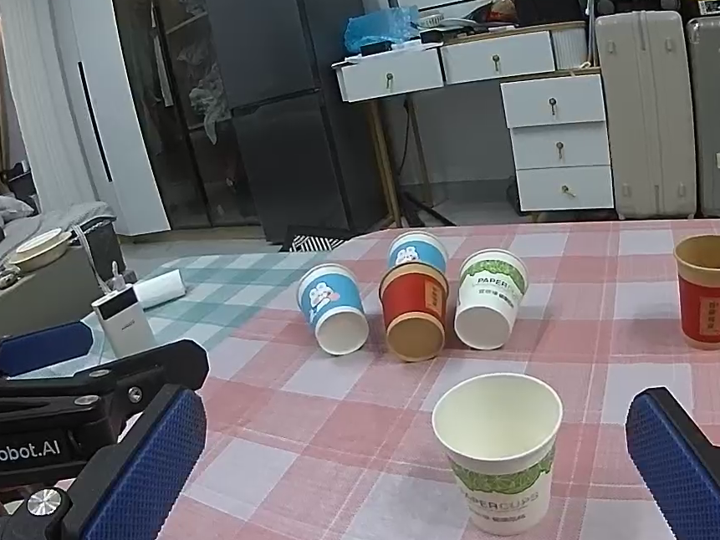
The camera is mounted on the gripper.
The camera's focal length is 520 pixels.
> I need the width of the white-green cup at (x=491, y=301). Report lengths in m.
The real width of the white-green cup at (x=491, y=301) is roughly 0.063m.
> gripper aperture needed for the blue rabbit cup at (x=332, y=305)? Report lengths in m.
The physical width of the blue rabbit cup at (x=332, y=305) comes out to 0.063m.
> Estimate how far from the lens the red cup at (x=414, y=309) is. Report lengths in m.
The red cup at (x=414, y=309) is at a depth of 0.476m.
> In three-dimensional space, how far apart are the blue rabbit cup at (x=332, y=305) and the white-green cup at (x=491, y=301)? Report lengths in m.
Measured point to point, the blue rabbit cup at (x=332, y=305) and the white-green cup at (x=491, y=301) are 0.159m apart.
